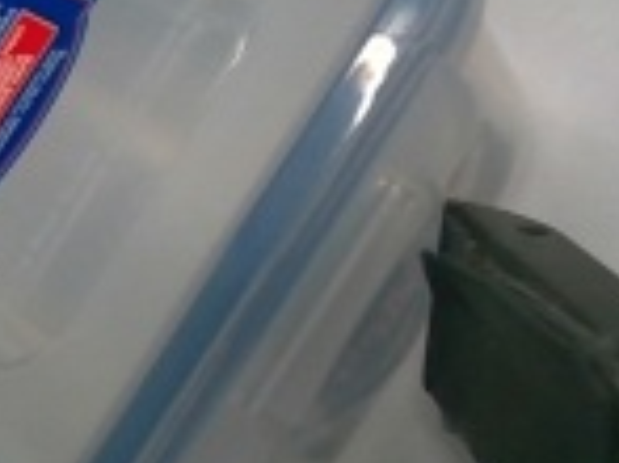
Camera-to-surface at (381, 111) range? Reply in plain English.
Close to 103 millimetres.
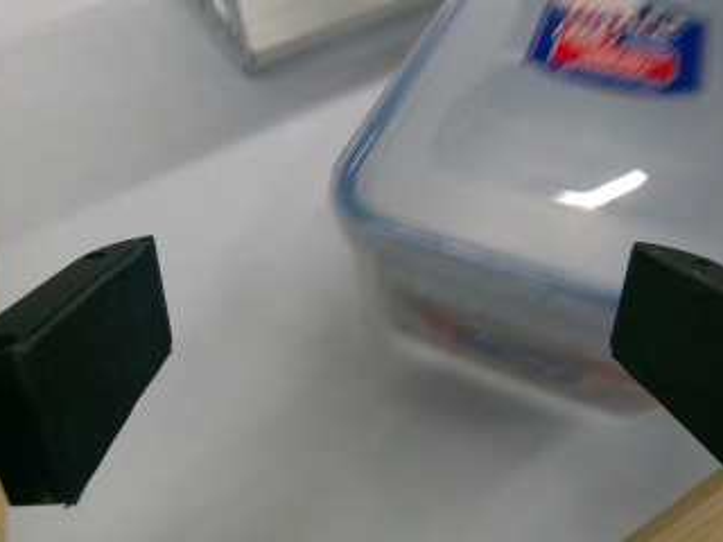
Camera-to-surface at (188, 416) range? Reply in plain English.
Close to 164 millimetres.
